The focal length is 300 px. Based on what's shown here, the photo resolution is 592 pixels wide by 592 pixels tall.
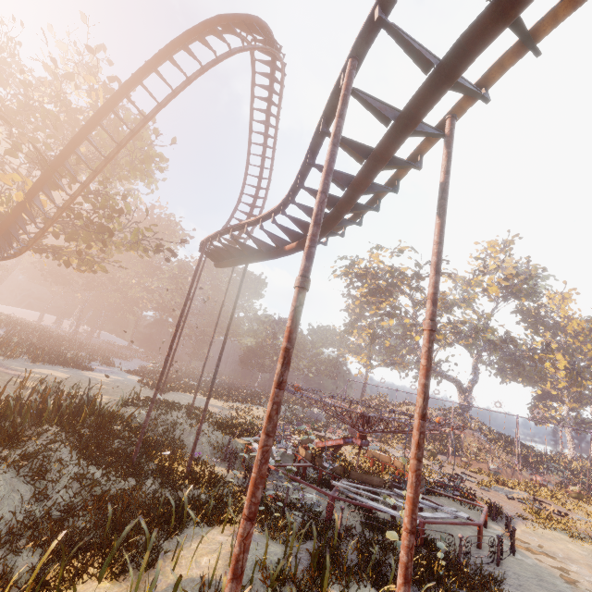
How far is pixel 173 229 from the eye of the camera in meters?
69.4

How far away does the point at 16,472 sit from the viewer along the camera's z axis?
772 cm

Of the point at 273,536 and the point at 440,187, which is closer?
the point at 440,187

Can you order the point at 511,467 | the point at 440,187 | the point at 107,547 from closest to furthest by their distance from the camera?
the point at 440,187
the point at 107,547
the point at 511,467

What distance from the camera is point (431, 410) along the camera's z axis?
142ft

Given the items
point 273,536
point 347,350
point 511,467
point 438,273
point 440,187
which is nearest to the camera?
point 438,273

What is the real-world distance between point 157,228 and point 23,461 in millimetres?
68850

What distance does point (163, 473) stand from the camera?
1160 centimetres

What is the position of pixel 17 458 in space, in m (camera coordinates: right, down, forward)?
(-7.55, 4.40, 8.02)

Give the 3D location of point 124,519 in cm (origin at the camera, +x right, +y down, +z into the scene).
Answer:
(-466, 607, 804)

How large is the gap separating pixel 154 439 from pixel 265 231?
12.1m

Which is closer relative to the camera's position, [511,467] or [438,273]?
[438,273]

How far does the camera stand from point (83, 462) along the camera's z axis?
930 cm

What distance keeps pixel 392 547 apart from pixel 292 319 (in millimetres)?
9529

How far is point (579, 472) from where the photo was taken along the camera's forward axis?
128 ft

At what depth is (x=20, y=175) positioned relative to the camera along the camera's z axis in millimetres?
15102

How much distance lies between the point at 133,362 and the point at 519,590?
6159cm

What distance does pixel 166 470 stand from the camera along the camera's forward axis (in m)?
11.7

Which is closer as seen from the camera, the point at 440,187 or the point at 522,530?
the point at 440,187

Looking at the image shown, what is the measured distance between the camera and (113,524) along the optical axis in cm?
820

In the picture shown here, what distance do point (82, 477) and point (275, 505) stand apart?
657 centimetres

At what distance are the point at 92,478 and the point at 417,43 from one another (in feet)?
43.5

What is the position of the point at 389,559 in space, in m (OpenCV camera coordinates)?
(2.82, 7.90, 8.89)
